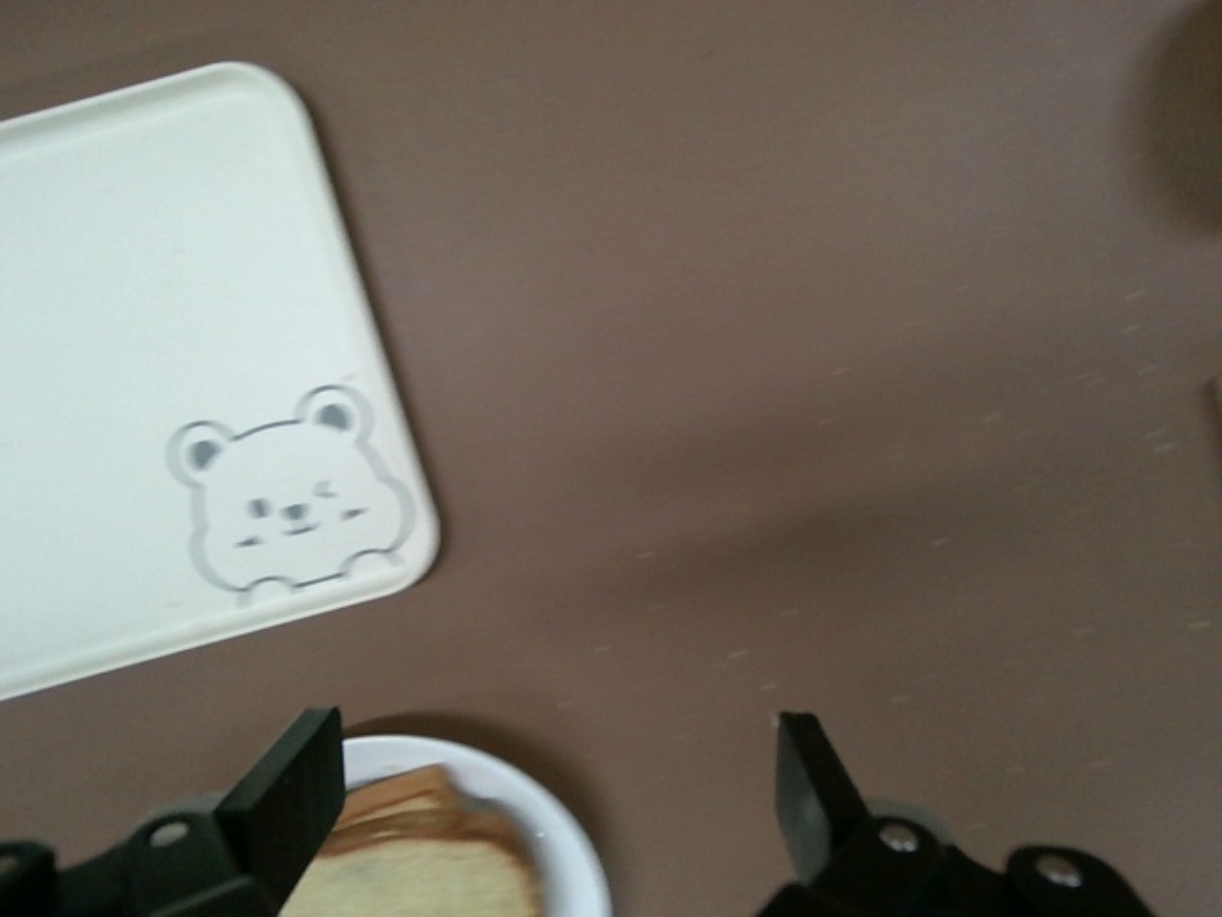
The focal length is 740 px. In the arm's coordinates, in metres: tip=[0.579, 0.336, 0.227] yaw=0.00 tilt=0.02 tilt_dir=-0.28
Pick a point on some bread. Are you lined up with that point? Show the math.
Bread: pixel (430, 870)
Spot straight below the gripper: (584, 521)
Offset right in the picture ≈ -0.078 m
Offset up in the picture ≈ -0.161 m
Picture right, in the arm's axes = (cos(yaw), sin(yaw)) = (cos(0.00), sin(0.00)) = (1.000, 0.000)
Picture up, in the arm's axes = (-sin(yaw), cos(yaw)) = (0.000, 1.000)
Move = offset right × picture right + offset up × picture up = -0.078 × (1.000, 0.000) + (-0.161) × (0.000, 1.000) = (-0.078, -0.161) m
Target = tip + move = (0.579, 0.336) + (-0.078, -0.161) = (0.501, 0.175) m
Distance to move = √((-0.078)² + (-0.161)²) = 0.179 m
Lined up (within 0.02 m)? 0.179 ≥ 0.02, so no
